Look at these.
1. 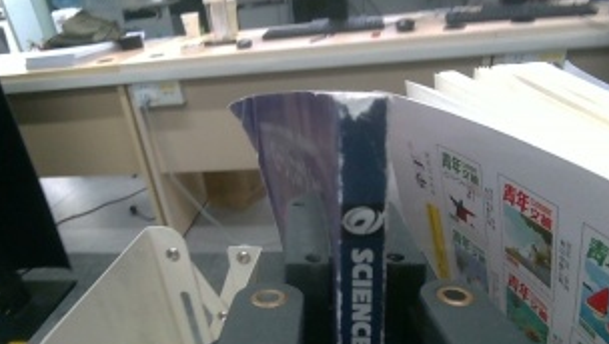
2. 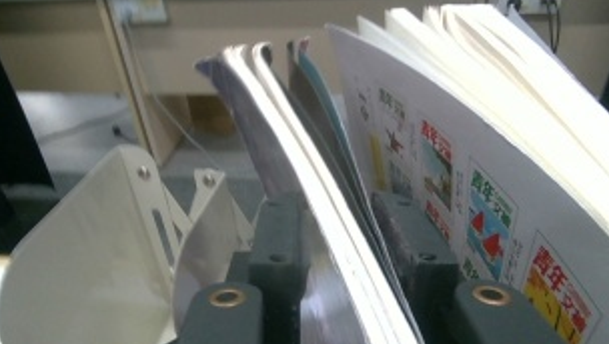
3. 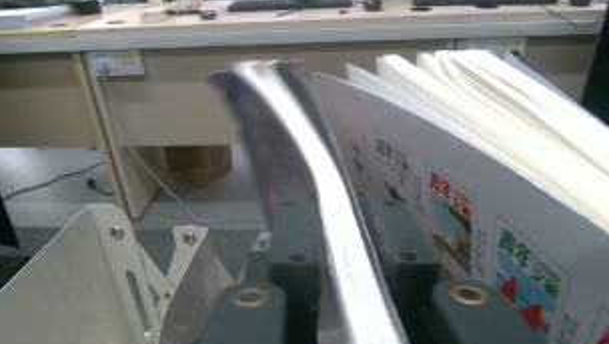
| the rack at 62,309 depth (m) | 0.24 |
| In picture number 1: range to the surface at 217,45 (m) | 1.58 |
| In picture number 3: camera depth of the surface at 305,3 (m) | 1.60 |
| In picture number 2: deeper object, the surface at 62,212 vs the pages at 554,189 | surface at 62,212 |
